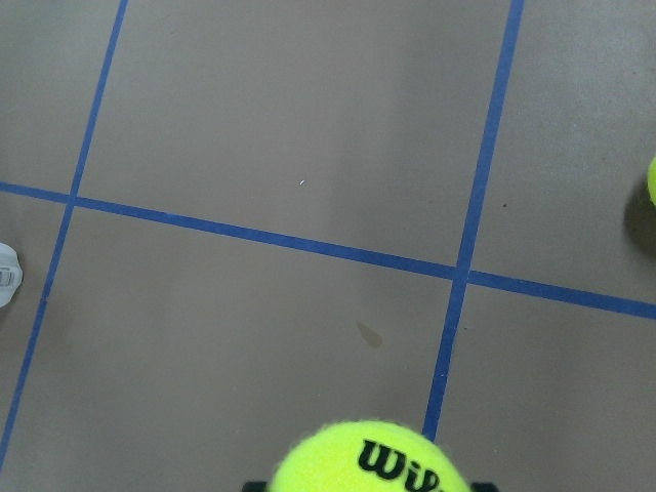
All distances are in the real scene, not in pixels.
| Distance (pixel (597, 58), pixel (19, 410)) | 600 millimetres |
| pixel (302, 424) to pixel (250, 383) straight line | 56 millimetres |
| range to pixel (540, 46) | 362 millimetres |
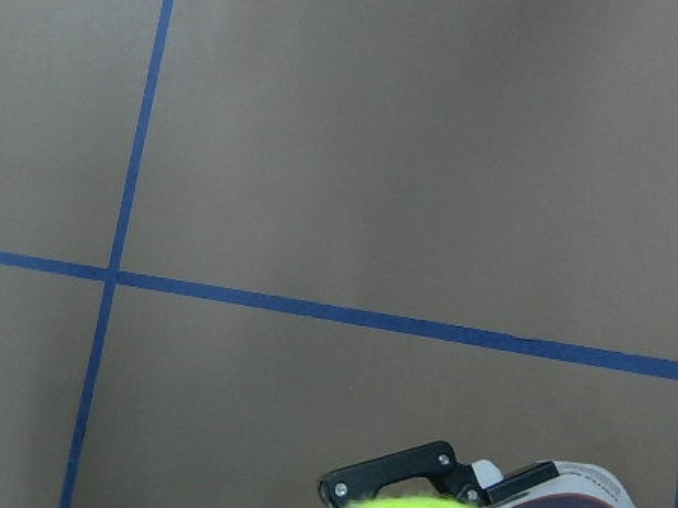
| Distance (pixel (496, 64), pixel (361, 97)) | 92 millimetres |
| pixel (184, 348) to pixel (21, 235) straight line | 182 millimetres |
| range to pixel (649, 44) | 405 millimetres |
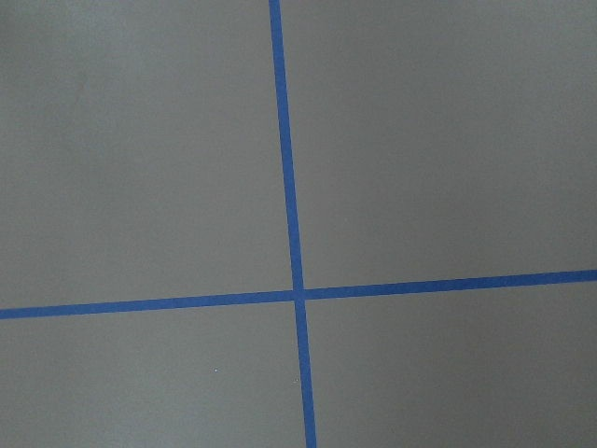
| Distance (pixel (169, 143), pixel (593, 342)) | 428 millimetres |
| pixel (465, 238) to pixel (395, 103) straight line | 138 millimetres |
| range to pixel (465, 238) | 390 millimetres |
